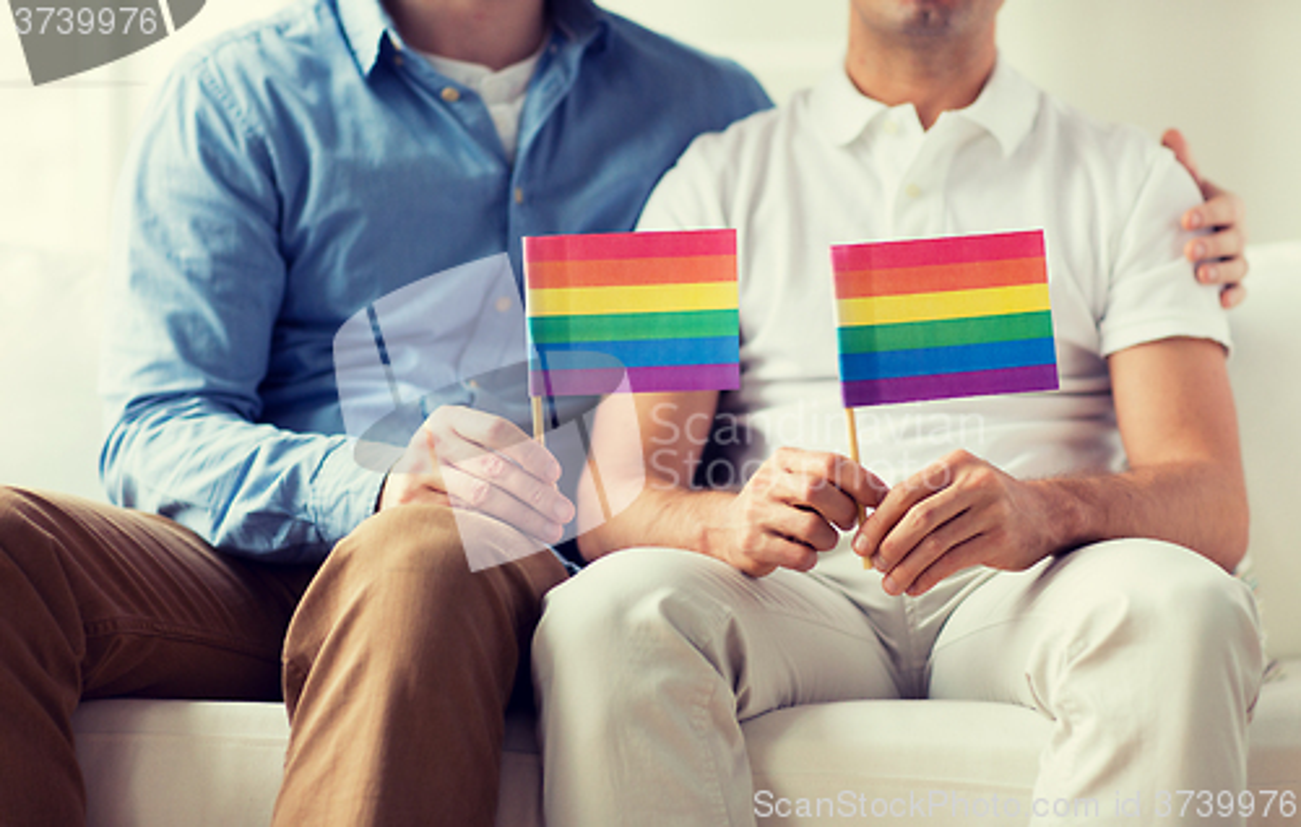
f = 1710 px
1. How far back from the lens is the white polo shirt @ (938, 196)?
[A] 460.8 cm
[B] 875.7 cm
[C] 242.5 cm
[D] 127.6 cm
D
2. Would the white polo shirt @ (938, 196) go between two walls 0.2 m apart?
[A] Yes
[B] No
B
